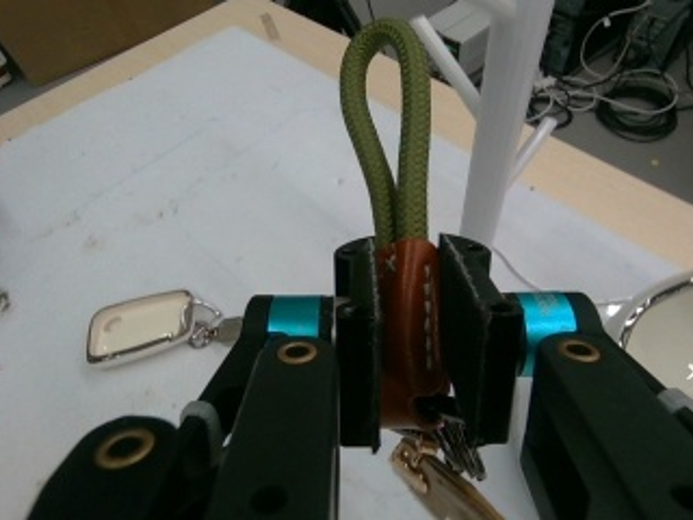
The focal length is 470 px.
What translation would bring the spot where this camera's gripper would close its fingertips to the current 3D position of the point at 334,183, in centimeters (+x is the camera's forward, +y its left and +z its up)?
(26.7, 2.1, 6.8)

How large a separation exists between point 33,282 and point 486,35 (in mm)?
1425

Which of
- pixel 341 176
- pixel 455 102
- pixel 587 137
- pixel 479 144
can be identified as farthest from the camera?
pixel 587 137

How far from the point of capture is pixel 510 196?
1.167ft

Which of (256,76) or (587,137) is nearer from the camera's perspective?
(256,76)

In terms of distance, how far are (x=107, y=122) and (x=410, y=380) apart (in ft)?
1.504

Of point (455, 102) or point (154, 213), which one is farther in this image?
point (455, 102)

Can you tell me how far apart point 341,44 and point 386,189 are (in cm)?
47.1

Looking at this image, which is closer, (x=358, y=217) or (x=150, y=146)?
(x=358, y=217)

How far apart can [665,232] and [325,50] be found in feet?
1.241

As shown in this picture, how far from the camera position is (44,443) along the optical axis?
0.278 metres

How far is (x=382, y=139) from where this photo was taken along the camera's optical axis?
1.328 ft

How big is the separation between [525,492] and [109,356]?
0.820 ft

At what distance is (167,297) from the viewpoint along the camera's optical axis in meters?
0.310

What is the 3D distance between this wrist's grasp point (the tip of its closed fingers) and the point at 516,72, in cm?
10.9

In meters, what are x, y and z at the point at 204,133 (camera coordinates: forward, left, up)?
(0.429, 0.128, 0.115)

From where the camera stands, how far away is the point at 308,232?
13.83 inches

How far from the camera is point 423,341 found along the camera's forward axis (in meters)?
0.095

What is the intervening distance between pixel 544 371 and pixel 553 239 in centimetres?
28.8

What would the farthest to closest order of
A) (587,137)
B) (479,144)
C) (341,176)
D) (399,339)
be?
(587,137) → (341,176) → (479,144) → (399,339)

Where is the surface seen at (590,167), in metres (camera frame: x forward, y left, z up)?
(0.391, -0.206, 0.078)

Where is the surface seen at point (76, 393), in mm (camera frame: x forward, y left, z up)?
(295, 167, -83)

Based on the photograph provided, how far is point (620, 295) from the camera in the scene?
11.79 inches

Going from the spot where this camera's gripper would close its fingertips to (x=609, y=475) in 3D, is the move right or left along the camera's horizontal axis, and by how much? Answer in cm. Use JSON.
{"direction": "right", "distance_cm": 1.7}

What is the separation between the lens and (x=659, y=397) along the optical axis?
65mm

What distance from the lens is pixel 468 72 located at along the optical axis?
1466 millimetres

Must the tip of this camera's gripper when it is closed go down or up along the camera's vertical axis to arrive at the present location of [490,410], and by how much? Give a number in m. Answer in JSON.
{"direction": "down", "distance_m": 0.019}
